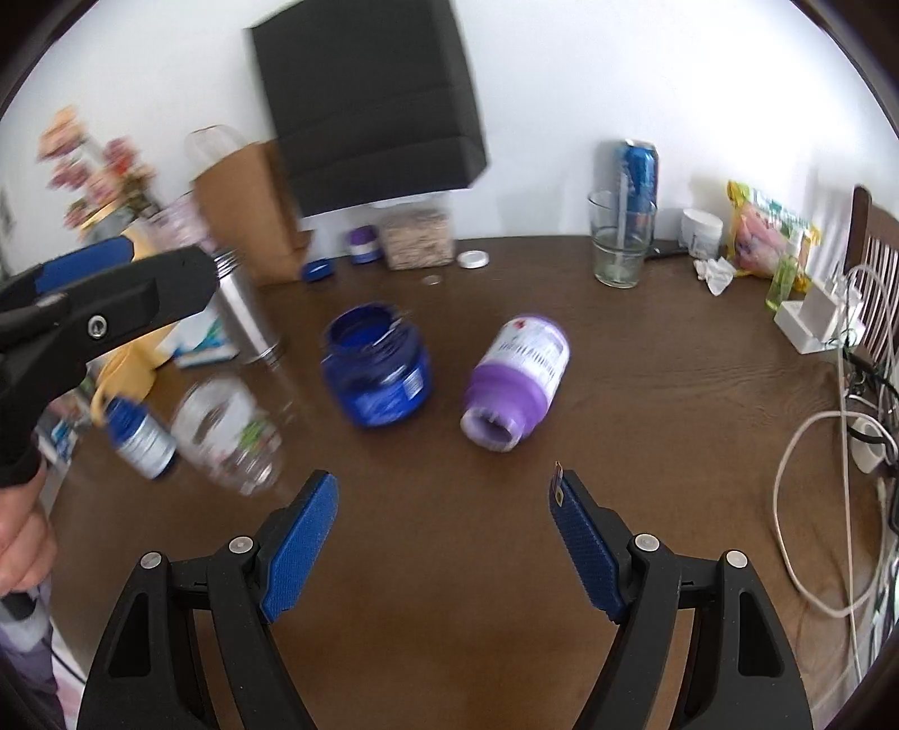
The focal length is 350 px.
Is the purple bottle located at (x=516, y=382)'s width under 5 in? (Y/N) Y
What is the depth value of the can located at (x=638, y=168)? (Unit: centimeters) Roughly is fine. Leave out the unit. 35
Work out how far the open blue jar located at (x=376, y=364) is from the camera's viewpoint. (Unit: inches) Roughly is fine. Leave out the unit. 10
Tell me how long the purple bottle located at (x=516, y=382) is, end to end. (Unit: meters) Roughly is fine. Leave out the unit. 0.11
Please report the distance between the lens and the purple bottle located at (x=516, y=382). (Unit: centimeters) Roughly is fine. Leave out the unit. 23
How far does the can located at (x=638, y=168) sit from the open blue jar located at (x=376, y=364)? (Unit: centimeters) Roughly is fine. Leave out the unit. 43
